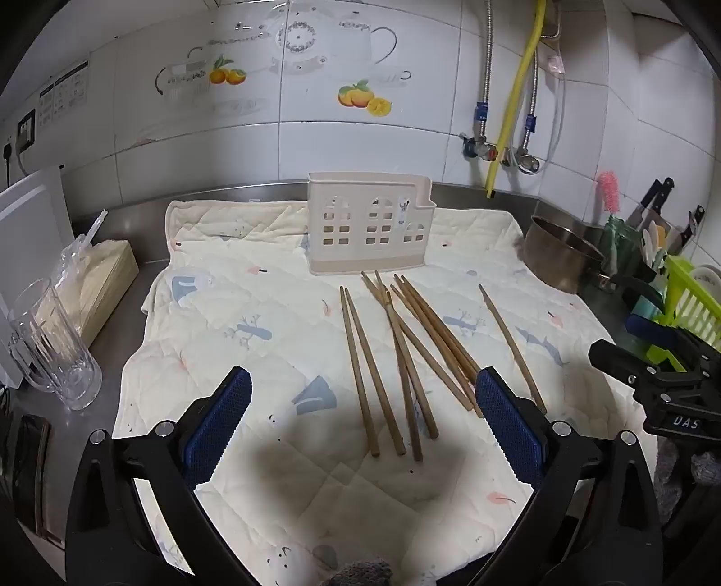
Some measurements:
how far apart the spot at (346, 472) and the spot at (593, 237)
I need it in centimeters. 69.5 centimeters
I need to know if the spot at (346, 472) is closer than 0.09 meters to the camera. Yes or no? No
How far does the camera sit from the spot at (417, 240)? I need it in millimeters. 426 millimeters
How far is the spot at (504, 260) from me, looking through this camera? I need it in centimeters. 50.9 centimeters
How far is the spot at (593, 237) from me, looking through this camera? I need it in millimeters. 485 millimeters
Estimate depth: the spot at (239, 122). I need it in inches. 14.6 inches
